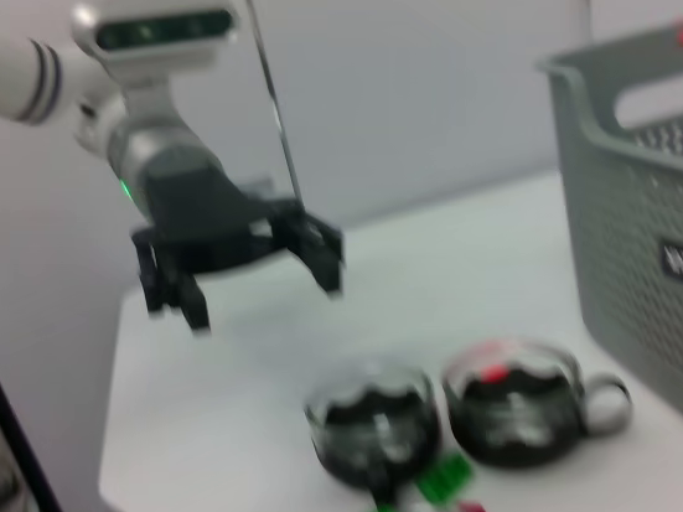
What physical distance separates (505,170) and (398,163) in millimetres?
133

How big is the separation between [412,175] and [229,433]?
46.9cm

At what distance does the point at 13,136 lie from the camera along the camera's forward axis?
80.6 cm

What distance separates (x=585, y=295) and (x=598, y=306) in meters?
0.020

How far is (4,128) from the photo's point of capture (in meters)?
0.801

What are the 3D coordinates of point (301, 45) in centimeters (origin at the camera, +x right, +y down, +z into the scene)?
(-4.4, -23.3, 83.8)

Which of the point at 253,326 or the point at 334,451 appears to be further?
the point at 253,326

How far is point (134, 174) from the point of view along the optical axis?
1.583 feet

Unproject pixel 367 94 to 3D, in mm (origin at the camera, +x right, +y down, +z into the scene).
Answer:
(30, -185, 865)

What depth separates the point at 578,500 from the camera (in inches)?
15.42

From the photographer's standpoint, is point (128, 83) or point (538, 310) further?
point (538, 310)

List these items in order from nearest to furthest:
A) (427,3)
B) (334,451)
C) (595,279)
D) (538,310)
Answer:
(334,451) → (595,279) → (538,310) → (427,3)

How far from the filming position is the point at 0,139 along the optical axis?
80.4 cm

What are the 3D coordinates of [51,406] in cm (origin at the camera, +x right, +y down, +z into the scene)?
(-35.5, 18.4, 92.1)

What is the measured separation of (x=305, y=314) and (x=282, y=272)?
0.129 m

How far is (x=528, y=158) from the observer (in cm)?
91.9

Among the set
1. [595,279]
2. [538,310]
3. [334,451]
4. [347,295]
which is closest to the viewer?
[334,451]

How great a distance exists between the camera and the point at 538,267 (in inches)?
26.39

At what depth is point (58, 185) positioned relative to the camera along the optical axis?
0.831 m

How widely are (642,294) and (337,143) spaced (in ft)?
1.658

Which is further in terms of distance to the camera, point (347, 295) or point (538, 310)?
point (347, 295)

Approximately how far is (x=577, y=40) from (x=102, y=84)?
0.572m

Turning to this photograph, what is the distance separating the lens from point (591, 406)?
45.3 cm
